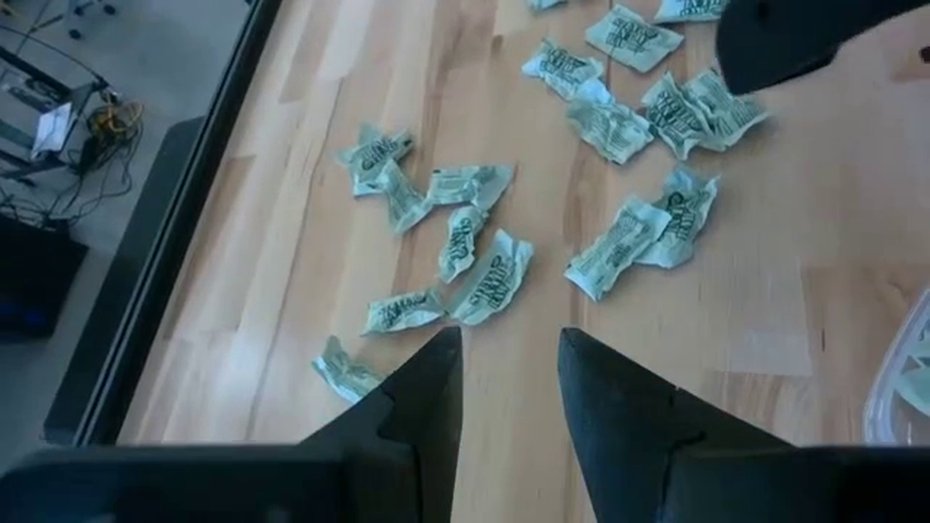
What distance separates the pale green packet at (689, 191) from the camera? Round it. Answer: I'd say 24 centimeters.
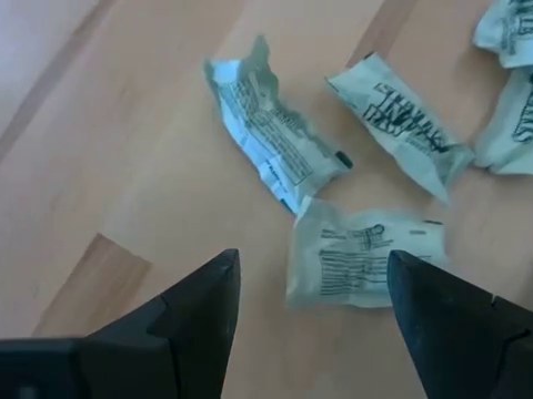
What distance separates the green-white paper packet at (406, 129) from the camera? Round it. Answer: I'd say 12 centimeters.
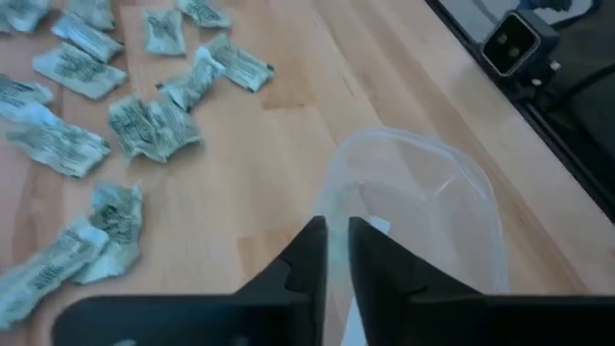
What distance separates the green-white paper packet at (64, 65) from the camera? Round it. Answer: I'd say 22 centimeters.
